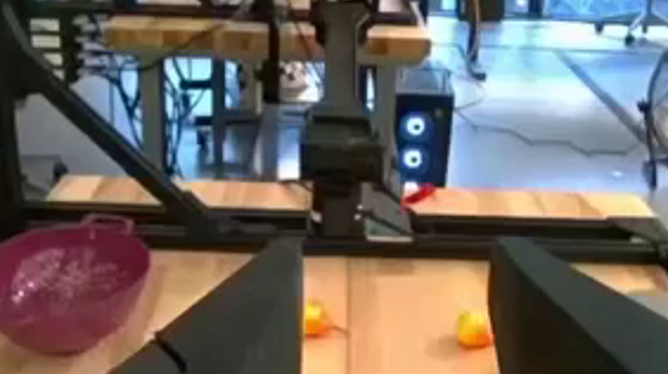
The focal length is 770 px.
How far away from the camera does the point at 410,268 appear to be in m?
0.834

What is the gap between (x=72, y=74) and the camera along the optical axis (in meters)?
1.988

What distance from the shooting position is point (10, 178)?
2.685ft

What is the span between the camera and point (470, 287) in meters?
0.802

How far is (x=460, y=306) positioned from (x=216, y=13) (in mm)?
1273

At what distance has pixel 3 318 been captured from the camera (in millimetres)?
635

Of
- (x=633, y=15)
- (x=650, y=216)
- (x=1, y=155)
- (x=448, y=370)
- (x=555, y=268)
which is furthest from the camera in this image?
(x=633, y=15)

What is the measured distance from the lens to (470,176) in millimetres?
3150

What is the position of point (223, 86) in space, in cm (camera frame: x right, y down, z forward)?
(-42.4, -39.2, 298.7)

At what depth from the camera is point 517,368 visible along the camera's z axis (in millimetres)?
94

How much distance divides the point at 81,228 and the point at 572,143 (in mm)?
3076

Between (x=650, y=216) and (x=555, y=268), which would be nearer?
(x=555, y=268)

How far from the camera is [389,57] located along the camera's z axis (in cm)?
172.8

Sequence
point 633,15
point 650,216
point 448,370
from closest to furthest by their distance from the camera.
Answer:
point 448,370, point 650,216, point 633,15

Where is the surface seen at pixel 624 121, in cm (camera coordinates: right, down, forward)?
(143.4, -32.4, 378.5)

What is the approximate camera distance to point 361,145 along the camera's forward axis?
31.15 inches

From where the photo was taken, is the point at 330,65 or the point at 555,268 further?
the point at 330,65

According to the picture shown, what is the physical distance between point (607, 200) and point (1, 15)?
29.47 inches

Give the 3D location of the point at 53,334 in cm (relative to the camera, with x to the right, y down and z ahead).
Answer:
(-23.0, 12.1, 64.2)

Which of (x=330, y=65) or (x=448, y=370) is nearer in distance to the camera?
(x=448, y=370)

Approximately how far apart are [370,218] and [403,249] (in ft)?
0.167

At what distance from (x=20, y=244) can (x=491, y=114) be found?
10.837 ft

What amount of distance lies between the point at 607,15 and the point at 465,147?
1.936 metres
